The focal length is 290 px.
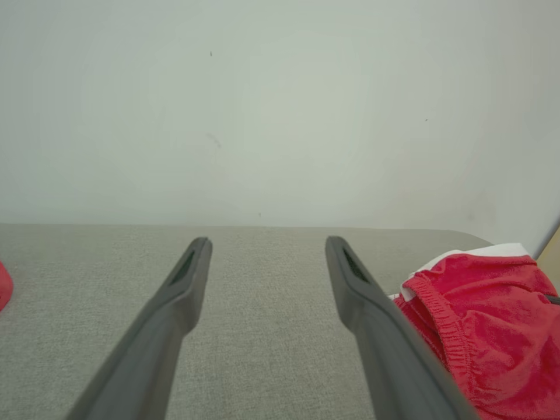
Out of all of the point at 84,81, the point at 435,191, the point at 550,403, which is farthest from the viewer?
the point at 435,191

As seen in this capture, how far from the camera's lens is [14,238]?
0.301m

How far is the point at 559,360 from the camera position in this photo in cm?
21.8

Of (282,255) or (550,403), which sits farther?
(282,255)

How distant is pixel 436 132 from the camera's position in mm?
798

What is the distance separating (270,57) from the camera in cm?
57.3

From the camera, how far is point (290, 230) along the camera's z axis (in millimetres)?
462

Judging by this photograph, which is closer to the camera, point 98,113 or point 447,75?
point 98,113

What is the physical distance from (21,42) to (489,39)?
3.319 ft

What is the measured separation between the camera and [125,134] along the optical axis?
0.540m

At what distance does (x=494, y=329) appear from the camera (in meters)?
0.229

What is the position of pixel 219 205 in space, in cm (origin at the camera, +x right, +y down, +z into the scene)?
(-14.4, -0.9, 67.7)

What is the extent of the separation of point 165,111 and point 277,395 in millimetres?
523

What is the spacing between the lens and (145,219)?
0.628 m

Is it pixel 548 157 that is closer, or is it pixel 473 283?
pixel 473 283

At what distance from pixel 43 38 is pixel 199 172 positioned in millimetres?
353

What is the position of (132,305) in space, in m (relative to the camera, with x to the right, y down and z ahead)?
(-0.127, 0.082, 0.240)

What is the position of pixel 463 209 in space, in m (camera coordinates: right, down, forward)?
(0.596, -0.003, 0.979)

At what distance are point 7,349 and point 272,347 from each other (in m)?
0.189

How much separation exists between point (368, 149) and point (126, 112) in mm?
565

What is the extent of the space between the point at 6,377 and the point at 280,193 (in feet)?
1.969

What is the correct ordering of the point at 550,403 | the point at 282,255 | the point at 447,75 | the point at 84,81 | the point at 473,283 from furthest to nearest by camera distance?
the point at 447,75
the point at 84,81
the point at 282,255
the point at 473,283
the point at 550,403

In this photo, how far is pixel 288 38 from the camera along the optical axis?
0.569 metres
